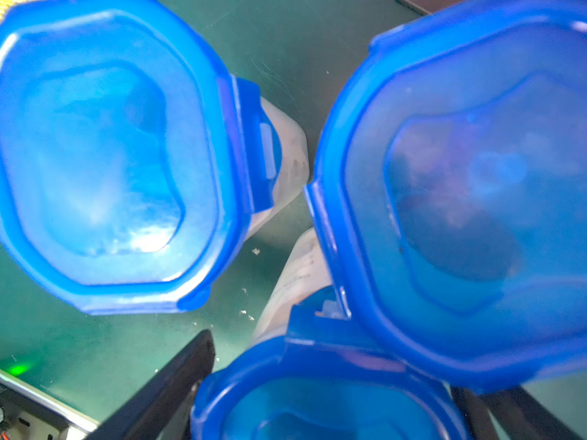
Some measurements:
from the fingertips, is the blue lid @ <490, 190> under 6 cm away No.
